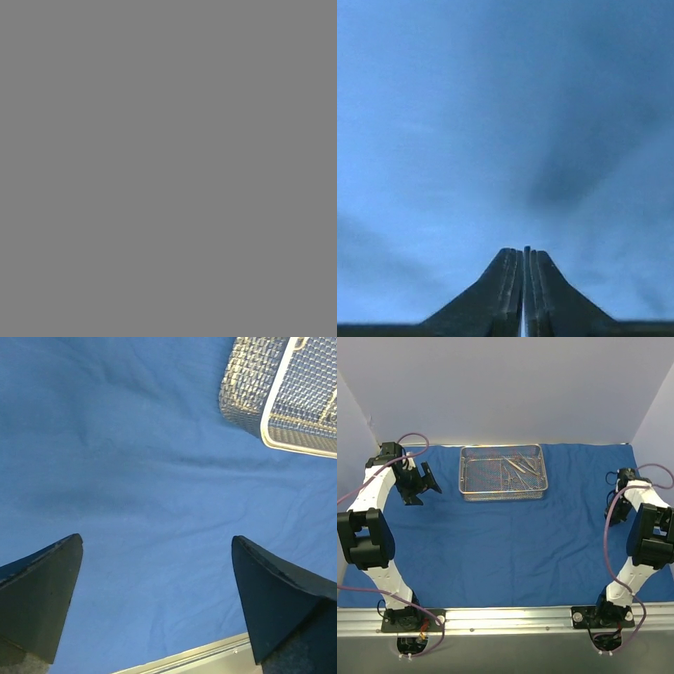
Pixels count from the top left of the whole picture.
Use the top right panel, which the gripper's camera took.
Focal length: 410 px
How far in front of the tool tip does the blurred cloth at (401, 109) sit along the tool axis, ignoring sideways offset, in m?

Approx. 0.032 m.

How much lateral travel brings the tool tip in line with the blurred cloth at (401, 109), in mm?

39 mm left.

